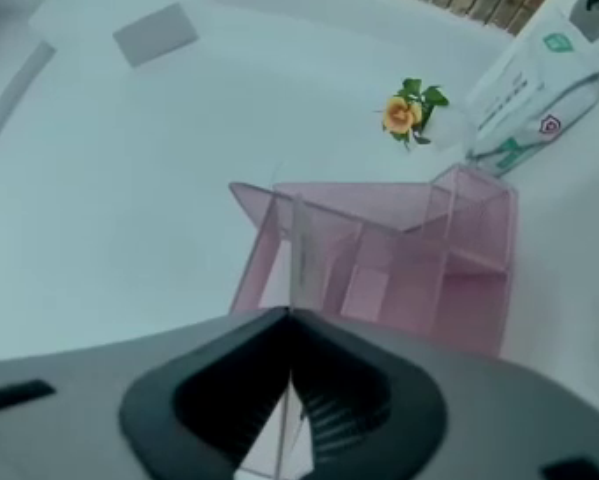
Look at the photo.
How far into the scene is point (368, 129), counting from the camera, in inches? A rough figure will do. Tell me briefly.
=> Point (368, 129) appears at a camera distance of 24 inches.
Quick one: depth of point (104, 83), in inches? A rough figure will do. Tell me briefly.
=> From the viewpoint of this photo, point (104, 83) is 24 inches away.
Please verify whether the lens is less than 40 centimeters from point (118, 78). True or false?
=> false
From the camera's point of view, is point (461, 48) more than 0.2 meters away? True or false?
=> true
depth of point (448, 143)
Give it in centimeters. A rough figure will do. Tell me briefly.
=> Point (448, 143) sits 37 centimeters from the camera.
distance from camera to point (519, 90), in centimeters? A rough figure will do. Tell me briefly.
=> In this image, the depth of point (519, 90) is roughly 18 centimeters.
